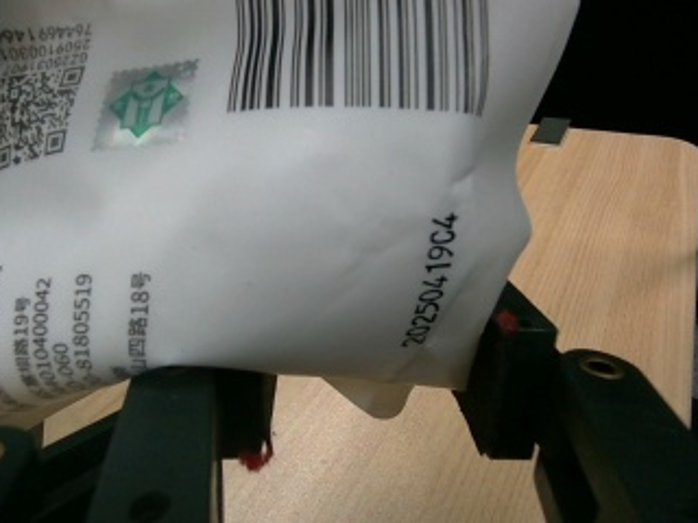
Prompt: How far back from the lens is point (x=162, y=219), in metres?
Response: 0.06 m

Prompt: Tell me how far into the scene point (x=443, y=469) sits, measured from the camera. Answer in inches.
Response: 7 in

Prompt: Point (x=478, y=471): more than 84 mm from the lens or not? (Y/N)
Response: Y

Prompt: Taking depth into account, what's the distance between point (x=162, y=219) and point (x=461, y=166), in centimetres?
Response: 4 cm

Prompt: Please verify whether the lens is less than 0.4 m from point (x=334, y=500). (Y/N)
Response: Y

